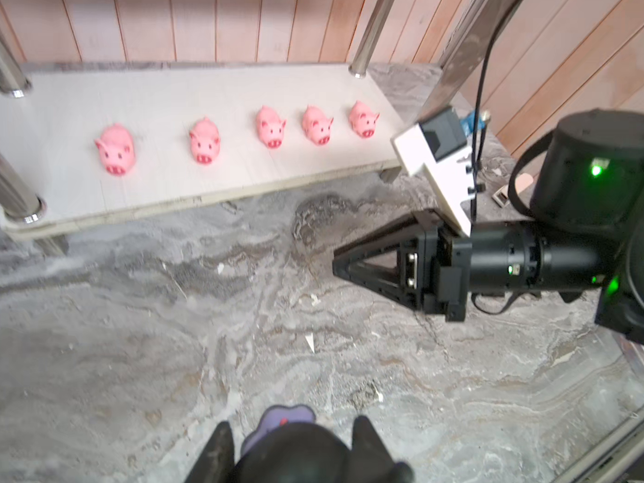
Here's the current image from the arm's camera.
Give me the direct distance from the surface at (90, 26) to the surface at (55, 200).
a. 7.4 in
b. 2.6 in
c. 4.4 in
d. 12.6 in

d

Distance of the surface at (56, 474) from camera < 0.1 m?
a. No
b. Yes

a

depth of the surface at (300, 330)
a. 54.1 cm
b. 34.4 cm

b

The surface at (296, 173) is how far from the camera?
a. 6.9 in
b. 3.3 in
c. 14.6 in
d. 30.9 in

c

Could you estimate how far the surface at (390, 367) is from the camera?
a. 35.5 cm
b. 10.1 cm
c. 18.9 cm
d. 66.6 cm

a

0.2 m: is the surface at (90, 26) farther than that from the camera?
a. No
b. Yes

b

